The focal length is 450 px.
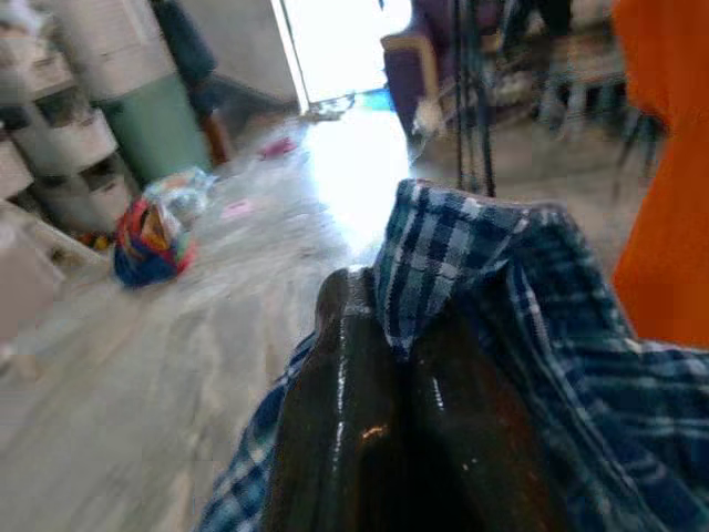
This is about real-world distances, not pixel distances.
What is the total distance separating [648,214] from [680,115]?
0.112 metres

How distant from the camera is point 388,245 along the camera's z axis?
0.245 ft

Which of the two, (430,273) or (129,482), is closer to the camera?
(430,273)

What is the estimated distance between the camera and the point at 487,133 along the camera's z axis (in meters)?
0.908

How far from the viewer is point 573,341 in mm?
91

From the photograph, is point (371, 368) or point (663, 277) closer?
point (371, 368)

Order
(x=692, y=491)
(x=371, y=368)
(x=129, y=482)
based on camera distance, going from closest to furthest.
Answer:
(x=371, y=368), (x=692, y=491), (x=129, y=482)

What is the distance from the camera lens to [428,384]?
0.210ft

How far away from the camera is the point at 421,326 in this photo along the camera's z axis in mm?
73

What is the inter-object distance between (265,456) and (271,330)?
1.169 m

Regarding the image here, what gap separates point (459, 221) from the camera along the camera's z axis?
0.068 meters

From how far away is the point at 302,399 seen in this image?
0.203 ft

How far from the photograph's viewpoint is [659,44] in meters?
0.455

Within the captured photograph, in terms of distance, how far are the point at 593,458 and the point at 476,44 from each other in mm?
998

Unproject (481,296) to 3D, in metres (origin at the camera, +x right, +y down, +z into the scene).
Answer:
(0.024, 0.006, 0.086)

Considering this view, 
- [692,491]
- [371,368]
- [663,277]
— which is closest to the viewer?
[371,368]

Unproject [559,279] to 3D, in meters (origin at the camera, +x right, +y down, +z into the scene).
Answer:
(0.038, 0.003, 0.085)

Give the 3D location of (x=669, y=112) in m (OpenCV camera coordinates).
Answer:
(0.329, -0.163, 0.473)

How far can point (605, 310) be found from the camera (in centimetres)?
8.8

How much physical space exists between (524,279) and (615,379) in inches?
1.16

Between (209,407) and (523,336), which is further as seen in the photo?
(209,407)

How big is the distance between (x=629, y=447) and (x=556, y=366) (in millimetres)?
20
